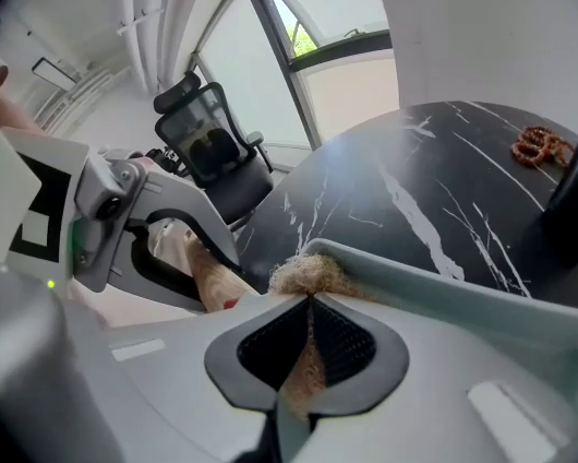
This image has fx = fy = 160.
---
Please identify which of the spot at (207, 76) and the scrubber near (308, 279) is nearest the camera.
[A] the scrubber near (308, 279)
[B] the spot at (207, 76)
A
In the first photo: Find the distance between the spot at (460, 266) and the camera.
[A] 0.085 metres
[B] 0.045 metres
A
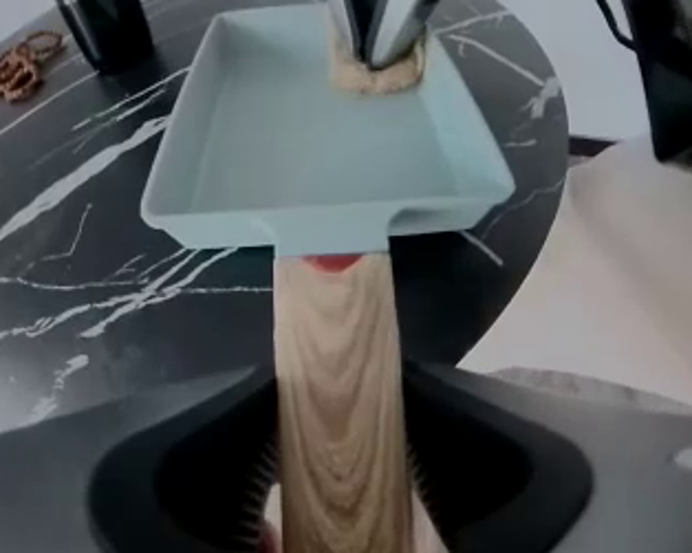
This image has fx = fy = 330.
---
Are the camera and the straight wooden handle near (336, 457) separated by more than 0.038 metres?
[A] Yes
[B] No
A
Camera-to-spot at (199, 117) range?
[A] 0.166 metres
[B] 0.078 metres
A
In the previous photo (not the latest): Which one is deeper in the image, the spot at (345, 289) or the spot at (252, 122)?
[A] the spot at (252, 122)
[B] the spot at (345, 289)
A
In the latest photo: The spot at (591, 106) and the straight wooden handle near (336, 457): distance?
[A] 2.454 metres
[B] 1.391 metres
B
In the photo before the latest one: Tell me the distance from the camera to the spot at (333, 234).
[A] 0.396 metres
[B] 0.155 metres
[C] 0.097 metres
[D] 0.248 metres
B
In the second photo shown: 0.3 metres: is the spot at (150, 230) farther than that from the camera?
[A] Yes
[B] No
B
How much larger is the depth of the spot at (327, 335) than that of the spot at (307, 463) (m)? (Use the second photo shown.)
0.021 metres.
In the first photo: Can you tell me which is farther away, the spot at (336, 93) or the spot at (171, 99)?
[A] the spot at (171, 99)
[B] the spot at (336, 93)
B
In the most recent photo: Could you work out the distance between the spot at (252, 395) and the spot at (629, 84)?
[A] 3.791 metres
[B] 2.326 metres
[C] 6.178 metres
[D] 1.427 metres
D
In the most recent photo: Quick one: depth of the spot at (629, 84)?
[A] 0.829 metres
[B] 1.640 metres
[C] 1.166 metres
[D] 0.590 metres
A
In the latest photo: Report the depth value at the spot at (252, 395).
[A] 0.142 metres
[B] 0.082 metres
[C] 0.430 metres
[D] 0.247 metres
B
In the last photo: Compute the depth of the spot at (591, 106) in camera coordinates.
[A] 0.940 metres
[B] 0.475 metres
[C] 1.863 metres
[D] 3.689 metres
A
